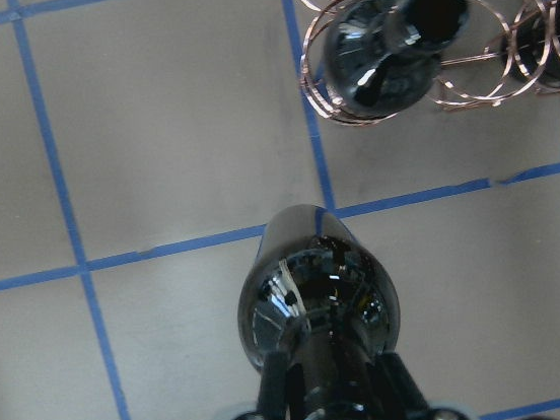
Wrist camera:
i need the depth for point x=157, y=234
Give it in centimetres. 45.4 centimetres
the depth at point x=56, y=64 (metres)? 0.435 metres
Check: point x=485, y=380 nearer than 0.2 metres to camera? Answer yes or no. No
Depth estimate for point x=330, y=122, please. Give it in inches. 17.2 inches
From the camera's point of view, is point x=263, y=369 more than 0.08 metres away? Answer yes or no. Yes
